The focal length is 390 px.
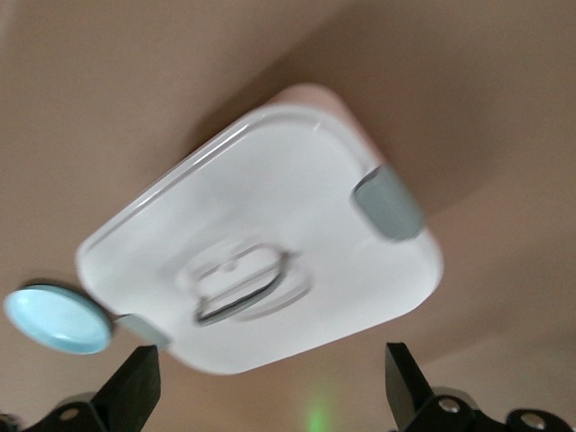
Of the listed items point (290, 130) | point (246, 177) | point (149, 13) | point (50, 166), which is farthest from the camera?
point (50, 166)

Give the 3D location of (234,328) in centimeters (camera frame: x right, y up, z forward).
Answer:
(-5.7, -12.0, 41.5)

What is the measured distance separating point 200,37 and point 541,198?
16.72 inches

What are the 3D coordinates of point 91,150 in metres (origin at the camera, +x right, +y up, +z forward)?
(-0.250, 0.084, 0.493)

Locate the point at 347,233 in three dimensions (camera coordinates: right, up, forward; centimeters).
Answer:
(4.9, -1.5, 31.8)

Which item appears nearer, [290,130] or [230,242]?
[290,130]

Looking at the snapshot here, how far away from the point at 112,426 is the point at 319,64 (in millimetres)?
361

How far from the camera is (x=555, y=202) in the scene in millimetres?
443

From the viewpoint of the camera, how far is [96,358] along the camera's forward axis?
2.632 feet

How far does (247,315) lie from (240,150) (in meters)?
0.19

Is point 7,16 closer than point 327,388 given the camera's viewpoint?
Yes

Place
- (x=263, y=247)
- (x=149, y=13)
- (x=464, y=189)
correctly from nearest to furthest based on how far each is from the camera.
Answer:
(x=263, y=247) < (x=149, y=13) < (x=464, y=189)

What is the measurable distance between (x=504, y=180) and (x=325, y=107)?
0.28 m

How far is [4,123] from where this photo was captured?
488mm

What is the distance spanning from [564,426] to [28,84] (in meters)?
0.55

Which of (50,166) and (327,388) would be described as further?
(327,388)

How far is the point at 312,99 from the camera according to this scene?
1.097ft

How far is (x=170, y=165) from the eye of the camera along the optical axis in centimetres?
48.9

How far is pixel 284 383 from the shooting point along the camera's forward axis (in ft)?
2.47

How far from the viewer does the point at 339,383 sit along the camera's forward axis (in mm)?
726

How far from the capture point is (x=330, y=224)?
31.5 cm

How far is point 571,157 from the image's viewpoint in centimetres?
40.7

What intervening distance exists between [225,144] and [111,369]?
73.1 cm
